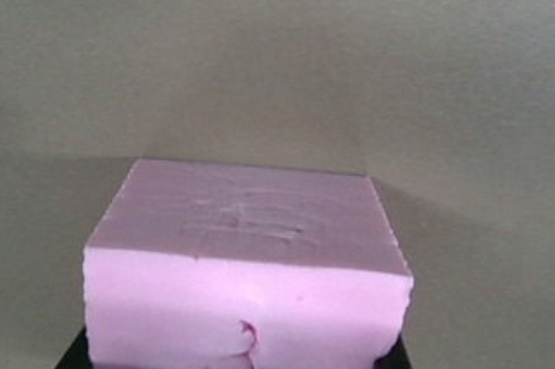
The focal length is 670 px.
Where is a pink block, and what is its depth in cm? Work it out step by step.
Pixel: (249, 290)
Endpoints: (88, 332), (382, 353)
Size in pixels = sqrt((382 - 88)^2 + (353 - 332)^2) = 295 px
Real size ≈ 5.9 cm
Depth = focal length * real size / size in pixels = 670 * 5.9 / 295 = 13.4 cm
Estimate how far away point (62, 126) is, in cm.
17.8
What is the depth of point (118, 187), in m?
0.182
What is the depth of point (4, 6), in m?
0.171
